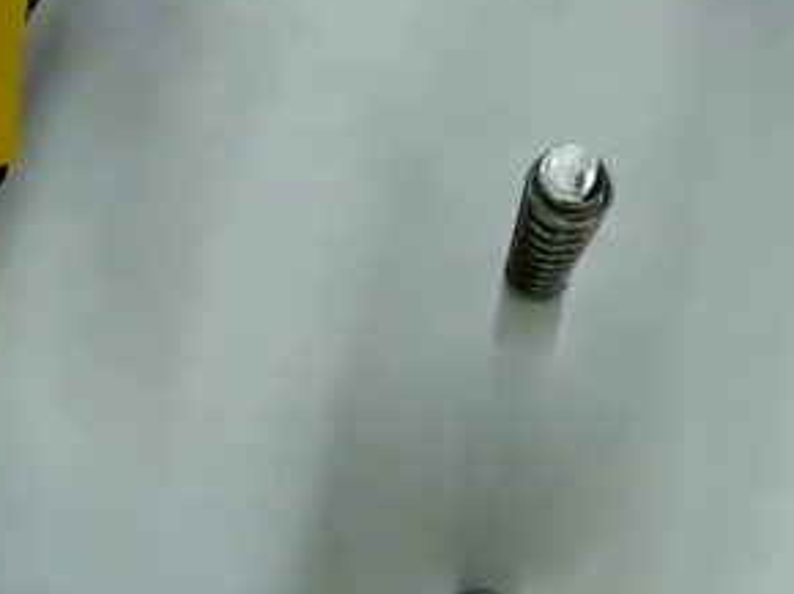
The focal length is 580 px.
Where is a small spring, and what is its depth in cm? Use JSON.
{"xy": [568, 190], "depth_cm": 9.2}
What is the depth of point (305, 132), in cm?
15.4
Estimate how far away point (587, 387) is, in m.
0.144
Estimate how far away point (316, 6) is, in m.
0.161
